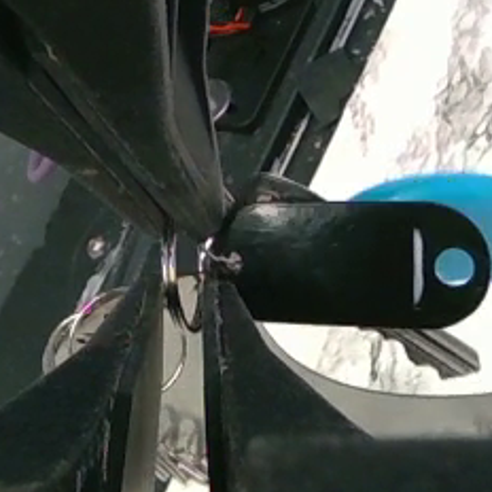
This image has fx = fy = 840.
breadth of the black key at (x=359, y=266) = 0.9 inches
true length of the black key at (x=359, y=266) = 1.9 inches
